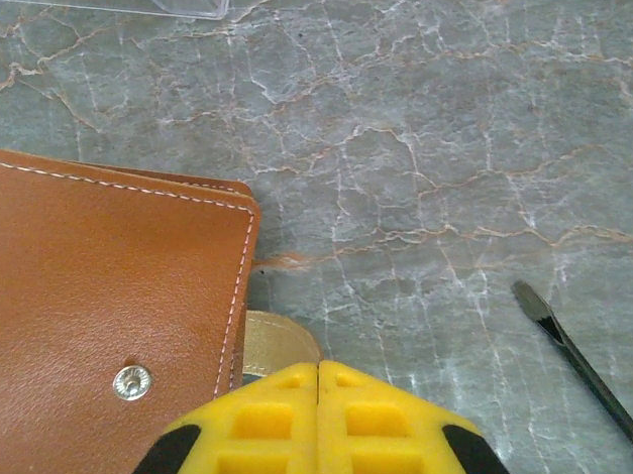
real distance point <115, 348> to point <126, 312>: 1 centimeter
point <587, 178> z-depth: 12 centimeters
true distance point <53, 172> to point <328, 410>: 9 centimeters
